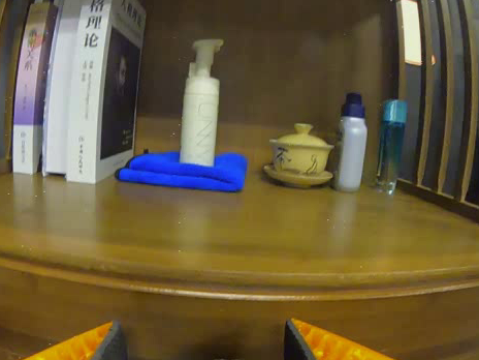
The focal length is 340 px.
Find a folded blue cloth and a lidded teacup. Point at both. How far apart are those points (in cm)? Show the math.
Folded blue cloth: pixel (185, 171), depth ≈ 36.2 cm
Lidded teacup: pixel (300, 155), depth ≈ 38.9 cm
Offset in the image plane ≈ 13.7 cm
Depth offset = 38.9 - 36.2 = 2.7 cm
Distance = sqrt(offset in the image plane^2 + depth offset^2) = sqrt(13.7^2 + 2.7^2) = 14.0 cm
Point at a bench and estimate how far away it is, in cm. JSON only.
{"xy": [195, 233], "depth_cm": 22.6}
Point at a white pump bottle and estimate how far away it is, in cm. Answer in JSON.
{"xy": [201, 103], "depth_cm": 39.4}
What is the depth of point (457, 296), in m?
0.160
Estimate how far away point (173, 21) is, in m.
0.468
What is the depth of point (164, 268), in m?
0.171
